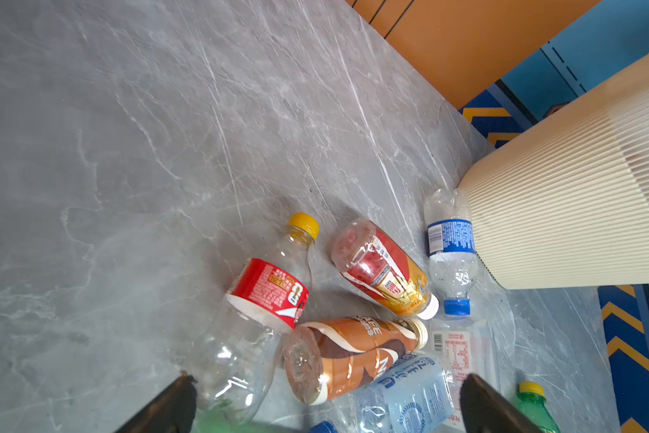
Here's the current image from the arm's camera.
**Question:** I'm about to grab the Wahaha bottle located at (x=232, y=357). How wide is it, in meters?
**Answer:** around 0.06 meters

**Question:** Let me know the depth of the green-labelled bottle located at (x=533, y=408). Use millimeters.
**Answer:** around 379 millimeters

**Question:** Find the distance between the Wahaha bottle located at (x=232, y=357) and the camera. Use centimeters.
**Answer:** around 18 centimeters

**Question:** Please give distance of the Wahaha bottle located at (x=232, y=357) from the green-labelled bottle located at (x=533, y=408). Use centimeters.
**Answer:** around 43 centimeters

